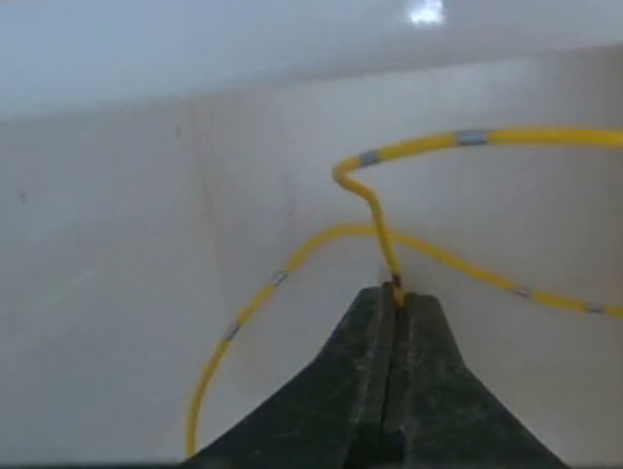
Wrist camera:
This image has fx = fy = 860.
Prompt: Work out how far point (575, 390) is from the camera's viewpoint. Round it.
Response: Approximately 15 centimeters.

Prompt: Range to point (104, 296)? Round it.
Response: It's roughly 13 centimeters from the lens.

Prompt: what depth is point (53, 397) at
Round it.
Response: Maybe 12 centimeters.

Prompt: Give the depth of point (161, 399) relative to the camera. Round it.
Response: The camera is 14 centimeters from point (161, 399).

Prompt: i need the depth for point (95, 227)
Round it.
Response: I'd say 13 centimeters.

